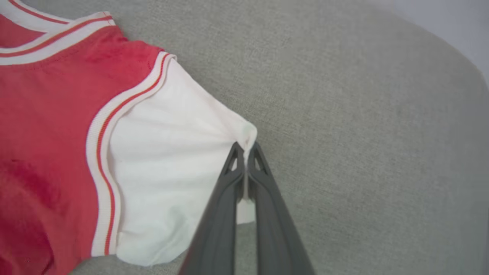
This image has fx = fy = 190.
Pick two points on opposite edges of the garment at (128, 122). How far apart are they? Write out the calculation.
Actual size ≈ 17.8 cm
Edge pixels: (128, 41), (128, 261)
Apparent size = 261 - 41 = 220 px
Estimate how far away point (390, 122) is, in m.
0.18
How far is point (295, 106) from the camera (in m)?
0.17
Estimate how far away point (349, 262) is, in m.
0.15
